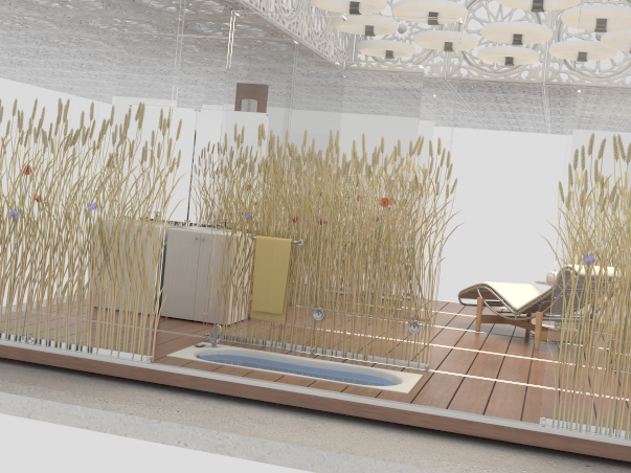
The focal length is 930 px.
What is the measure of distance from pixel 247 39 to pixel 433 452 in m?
3.55

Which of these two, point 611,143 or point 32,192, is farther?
point 32,192

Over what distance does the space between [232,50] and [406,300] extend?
7.78 ft

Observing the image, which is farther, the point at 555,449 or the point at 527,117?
the point at 527,117

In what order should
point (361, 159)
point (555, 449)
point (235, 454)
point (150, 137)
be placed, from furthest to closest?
point (361, 159) → point (150, 137) → point (555, 449) → point (235, 454)

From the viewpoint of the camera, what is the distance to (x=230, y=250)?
730cm

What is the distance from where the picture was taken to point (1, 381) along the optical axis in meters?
5.94

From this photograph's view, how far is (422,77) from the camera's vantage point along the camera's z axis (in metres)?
6.90

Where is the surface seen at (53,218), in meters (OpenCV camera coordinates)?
(-1.80, -0.12, 6.30)

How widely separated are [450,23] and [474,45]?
3614mm

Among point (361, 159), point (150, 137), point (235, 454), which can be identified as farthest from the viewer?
point (361, 159)

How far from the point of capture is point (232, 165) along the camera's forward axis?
7.29 metres

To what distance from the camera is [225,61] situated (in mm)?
8594

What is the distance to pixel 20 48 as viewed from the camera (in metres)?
6.33

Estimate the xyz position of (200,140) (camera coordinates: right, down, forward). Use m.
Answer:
(-1.08, -0.90, 8.66)

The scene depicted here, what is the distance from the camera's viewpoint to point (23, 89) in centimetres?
633

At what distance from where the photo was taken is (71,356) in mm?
6309

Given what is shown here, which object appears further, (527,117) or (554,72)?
(527,117)

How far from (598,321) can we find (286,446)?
1.92m

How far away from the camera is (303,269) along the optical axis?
23.5ft

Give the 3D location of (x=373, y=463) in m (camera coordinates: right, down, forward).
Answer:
(0.31, 1.22, 5.10)

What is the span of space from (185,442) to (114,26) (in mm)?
2785

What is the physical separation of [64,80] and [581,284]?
142 inches
